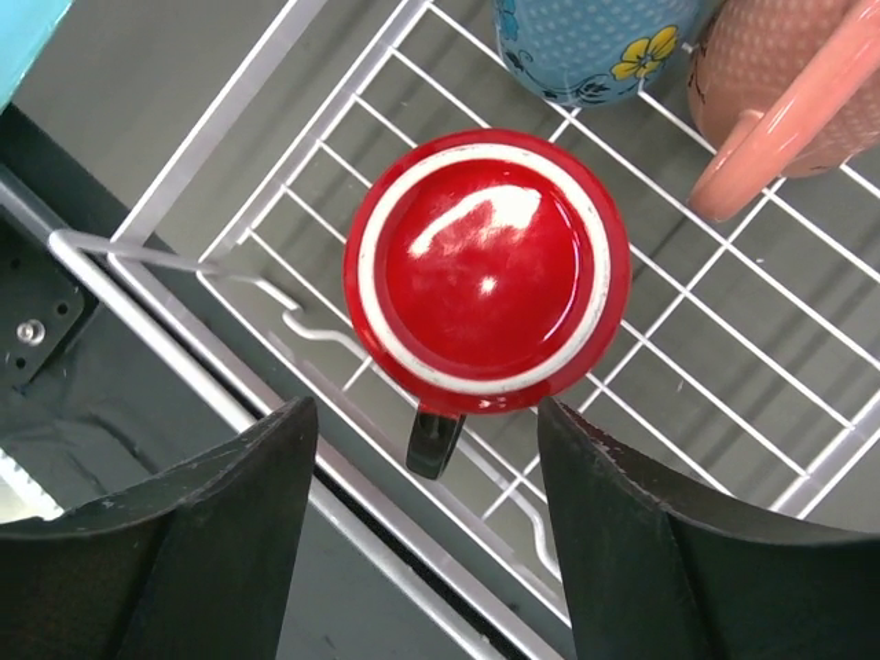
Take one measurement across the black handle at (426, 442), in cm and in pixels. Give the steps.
Physical size ≈ 1.5 cm
Edges: (409, 438), (452, 449)
Size in the image = √((452 - 409)² + (449 - 438)²) = 44 px
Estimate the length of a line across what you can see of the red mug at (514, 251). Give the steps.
Physical size ≈ 7.9 cm
Edges: (370, 352), (604, 189)
Size in the image = √((604 - 370)² + (352 - 189)²) = 285 px
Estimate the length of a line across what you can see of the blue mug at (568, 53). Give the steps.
Physical size ≈ 6.6 cm
Edges: (499, 53), (673, 53)
Size in the image = 673 - 499 = 174 px
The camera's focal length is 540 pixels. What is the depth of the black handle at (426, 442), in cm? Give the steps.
Depth = focal length × physical size / size in the image = 540 × 1.5 / 44 = 18.4 cm
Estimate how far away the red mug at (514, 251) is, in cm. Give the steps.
Depth = focal length × physical size / size in the image = 540 × 7.9 / 285 = 15.0 cm
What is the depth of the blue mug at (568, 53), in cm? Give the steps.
Depth = focal length × physical size / size in the image = 540 × 6.6 / 174 = 20.5 cm
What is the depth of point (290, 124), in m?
0.292
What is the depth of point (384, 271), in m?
0.156
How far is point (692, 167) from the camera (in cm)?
26.4
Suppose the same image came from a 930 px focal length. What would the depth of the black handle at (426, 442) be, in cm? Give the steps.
Depth = focal length × physical size / size in the image = 930 × 1.5 / 44 = 31.7 cm
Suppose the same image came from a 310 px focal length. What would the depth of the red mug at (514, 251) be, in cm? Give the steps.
Depth = focal length × physical size / size in the image = 310 × 7.9 / 285 = 8.6 cm
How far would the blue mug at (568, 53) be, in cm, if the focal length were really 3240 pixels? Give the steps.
Depth = focal length × physical size / size in the image = 3240 × 6.6 / 174 = 122.9 cm
